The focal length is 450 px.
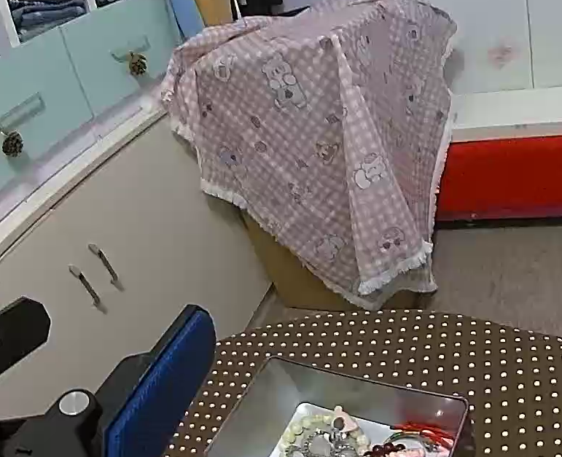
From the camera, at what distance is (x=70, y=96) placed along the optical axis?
92.7 cm

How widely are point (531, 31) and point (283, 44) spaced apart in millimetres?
914

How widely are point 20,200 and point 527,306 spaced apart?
1.30 m

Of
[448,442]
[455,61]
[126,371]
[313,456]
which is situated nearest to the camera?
[126,371]

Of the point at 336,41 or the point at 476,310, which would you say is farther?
the point at 476,310

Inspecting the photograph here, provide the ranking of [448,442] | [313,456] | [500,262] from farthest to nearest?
[500,262]
[313,456]
[448,442]

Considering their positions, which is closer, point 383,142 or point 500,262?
point 383,142

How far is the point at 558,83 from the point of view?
1292 mm

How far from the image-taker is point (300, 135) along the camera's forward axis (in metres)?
1.01

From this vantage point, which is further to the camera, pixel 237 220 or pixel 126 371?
pixel 237 220

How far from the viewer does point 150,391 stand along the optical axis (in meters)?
0.09

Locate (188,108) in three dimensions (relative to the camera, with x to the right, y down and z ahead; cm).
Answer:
(-23.8, -28.8, 107.9)

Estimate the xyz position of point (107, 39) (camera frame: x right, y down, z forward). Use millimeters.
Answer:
(-455, -443, 995)

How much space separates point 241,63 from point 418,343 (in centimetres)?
81.3

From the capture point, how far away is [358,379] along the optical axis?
26.8 cm

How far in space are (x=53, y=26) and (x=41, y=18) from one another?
1.60 inches

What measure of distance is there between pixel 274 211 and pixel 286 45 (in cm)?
43.3

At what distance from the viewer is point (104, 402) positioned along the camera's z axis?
3.20 inches

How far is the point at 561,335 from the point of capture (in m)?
0.99

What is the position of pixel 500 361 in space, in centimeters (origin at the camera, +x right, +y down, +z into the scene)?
(16.1, 10.5, 30.4)

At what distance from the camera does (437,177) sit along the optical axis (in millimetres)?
1294

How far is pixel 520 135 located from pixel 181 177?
3.218ft

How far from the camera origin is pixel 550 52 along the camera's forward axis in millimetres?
1242
